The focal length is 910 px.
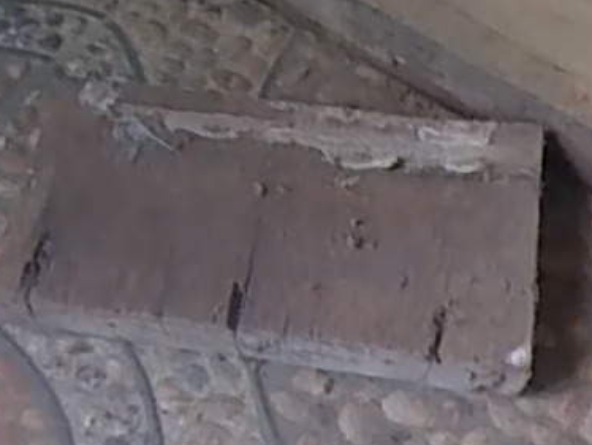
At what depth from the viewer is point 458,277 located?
33.7 cm

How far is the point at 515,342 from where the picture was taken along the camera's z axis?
0.321 metres

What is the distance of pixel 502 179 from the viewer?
356mm

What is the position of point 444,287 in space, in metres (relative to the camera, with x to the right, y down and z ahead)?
(0.054, 0.024, 0.335)

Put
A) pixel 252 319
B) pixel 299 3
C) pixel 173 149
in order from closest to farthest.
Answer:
1. pixel 252 319
2. pixel 173 149
3. pixel 299 3

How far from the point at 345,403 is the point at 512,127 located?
12.9 cm

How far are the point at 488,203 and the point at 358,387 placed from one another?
0.087 meters

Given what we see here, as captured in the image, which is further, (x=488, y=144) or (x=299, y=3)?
(x=299, y=3)

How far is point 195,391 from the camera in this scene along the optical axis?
1.156 feet

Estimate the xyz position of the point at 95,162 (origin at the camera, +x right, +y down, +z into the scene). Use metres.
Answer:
(-0.083, -0.025, 0.375)

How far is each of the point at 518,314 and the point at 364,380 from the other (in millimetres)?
65

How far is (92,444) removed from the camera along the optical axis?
0.342m

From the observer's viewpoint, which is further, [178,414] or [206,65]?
[206,65]

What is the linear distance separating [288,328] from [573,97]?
0.479ft

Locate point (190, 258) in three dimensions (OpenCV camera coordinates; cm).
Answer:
(-4.0, 1.4, 34.9)

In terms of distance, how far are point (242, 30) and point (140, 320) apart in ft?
0.569

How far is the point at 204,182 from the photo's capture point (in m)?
0.370

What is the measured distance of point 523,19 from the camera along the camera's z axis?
1.255 ft

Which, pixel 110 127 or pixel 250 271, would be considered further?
pixel 110 127

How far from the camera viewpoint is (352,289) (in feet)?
1.113

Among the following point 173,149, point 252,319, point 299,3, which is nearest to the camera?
point 252,319

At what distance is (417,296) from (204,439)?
9.6 cm

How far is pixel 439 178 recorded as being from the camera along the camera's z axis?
36.1 cm
